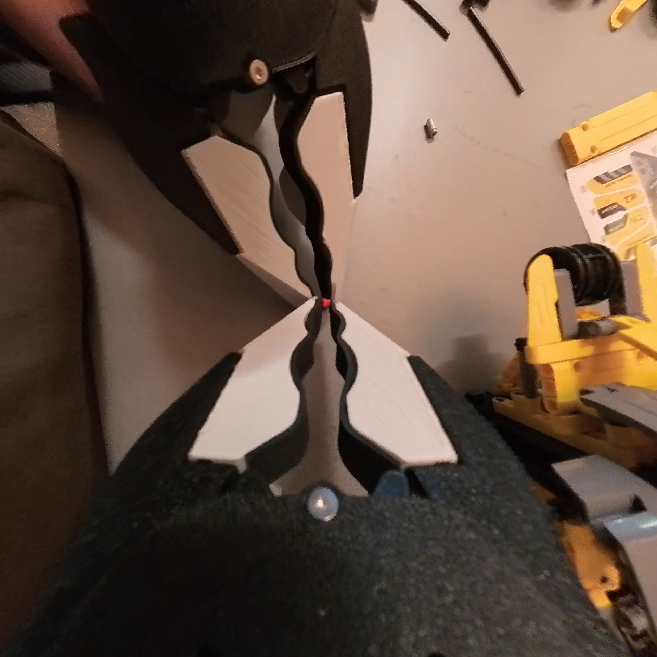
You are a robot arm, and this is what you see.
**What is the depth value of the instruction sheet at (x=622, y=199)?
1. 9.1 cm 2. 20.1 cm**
2. 20.1 cm

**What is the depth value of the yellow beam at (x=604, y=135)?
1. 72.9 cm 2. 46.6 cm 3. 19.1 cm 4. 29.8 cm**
3. 19.1 cm

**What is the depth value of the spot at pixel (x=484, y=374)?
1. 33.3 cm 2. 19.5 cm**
2. 19.5 cm

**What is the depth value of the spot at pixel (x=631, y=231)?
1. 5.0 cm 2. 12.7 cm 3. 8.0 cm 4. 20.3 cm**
4. 20.3 cm

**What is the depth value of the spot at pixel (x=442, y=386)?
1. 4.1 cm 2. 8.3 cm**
2. 8.3 cm

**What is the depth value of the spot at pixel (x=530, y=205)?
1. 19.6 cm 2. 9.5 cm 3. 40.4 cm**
1. 19.6 cm

